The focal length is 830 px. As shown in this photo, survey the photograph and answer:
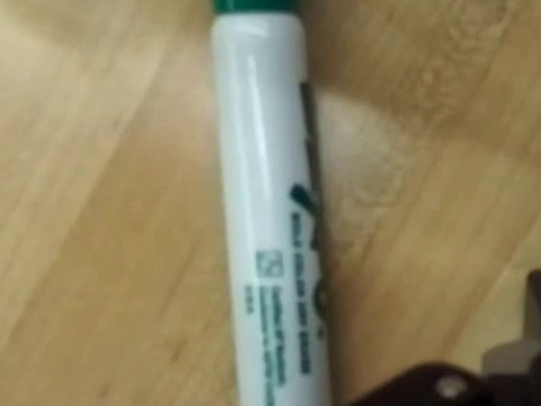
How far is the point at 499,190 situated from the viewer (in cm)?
16.0

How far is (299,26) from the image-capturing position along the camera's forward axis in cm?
15.5

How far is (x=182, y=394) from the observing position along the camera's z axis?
175mm

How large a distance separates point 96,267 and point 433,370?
8.2 cm

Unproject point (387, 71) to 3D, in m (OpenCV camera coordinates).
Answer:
(0.023, -0.025, 0.160)

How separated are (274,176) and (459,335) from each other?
0.165ft

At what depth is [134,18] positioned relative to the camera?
0.17 meters

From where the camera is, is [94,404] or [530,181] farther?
[94,404]

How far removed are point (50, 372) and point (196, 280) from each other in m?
0.04

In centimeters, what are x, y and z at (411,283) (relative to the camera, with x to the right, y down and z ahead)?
(2.8, 1.6, 16.5)

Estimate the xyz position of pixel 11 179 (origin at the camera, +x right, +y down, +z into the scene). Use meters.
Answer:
(-0.049, -0.004, 0.174)

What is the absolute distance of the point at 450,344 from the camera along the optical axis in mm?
165

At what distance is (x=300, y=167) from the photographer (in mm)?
155

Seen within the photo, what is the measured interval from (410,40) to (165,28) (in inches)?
1.84

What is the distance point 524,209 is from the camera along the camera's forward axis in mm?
159

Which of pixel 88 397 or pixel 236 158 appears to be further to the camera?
pixel 88 397

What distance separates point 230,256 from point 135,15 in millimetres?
49

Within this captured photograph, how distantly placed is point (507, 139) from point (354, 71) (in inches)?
1.29

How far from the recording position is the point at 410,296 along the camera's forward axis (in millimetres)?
165

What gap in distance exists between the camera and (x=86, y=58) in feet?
0.55
